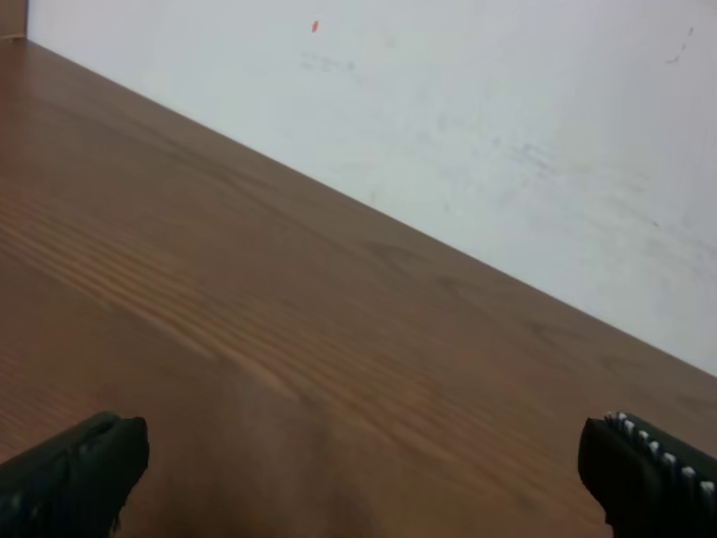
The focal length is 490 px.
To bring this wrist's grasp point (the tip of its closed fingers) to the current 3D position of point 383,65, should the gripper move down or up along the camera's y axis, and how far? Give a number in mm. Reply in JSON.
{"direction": "up", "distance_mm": 257}

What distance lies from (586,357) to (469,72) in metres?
0.334

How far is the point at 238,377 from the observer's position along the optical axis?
0.314m

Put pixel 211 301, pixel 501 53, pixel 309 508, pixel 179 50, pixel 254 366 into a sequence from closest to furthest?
pixel 309 508 → pixel 254 366 → pixel 211 301 → pixel 501 53 → pixel 179 50

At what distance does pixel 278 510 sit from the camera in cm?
25.3

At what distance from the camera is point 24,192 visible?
0.376m

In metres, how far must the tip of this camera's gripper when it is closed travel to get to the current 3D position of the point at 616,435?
0.047

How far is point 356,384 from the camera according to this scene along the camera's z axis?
1.151ft

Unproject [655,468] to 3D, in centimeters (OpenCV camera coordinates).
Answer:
(4.7, 3.2, 7.6)

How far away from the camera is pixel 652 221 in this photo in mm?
551

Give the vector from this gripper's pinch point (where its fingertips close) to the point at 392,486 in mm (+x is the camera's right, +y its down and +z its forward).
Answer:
(20, 98, 197)

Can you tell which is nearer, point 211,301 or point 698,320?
point 211,301

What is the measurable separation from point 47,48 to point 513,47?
555mm

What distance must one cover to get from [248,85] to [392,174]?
0.647 ft

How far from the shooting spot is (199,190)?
1.584ft

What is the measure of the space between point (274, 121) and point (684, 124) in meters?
0.453

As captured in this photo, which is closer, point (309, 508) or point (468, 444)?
point (309, 508)

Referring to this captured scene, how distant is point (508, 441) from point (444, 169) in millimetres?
322

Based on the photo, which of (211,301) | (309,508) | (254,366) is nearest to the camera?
(309,508)

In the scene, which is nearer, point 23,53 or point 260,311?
point 260,311

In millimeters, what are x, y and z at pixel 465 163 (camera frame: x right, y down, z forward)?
(124, -122, 562)

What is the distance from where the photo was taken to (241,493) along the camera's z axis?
9.94 inches

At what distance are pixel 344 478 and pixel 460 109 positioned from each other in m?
0.410

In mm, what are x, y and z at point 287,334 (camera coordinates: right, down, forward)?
(-53, 49, 366)

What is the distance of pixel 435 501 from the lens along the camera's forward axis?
0.972 feet

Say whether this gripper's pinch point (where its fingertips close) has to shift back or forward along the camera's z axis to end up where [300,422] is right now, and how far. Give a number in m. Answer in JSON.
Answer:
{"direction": "forward", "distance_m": 0.209}

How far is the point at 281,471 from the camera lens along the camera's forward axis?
0.272 metres
